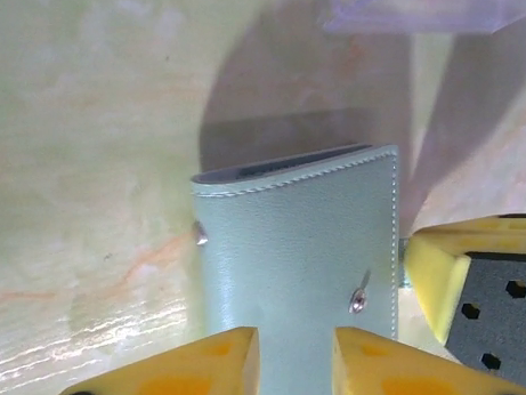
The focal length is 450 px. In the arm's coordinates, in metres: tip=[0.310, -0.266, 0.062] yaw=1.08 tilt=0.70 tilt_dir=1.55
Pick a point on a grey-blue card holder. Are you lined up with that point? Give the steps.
Grey-blue card holder: at (301, 239)
Going straight down, the gripper lands at: (208, 260)
Gap right in the picture: about 0.029 m
Gap up in the picture: about 0.002 m
Picture right, in the arm's axes = (cos(yaw), sin(yaw)) = (cos(1.08), sin(1.08)) = (0.471, 0.882)
Picture up, in the arm's axes = (-sin(yaw), cos(yaw)) = (-0.882, 0.471)
Move = gap right * picture right + gap up * picture up = 0.029 * (0.471, 0.882) + 0.002 * (-0.882, 0.471) = (0.012, 0.027) m
Goal = tip + move = (0.310, -0.266) + (0.012, 0.027) = (0.322, -0.239) m
Distance to move = sqrt(0.012^2 + 0.027^2) = 0.030 m
Lined up (within 0.02 m)? 0.030 >= 0.02, so no
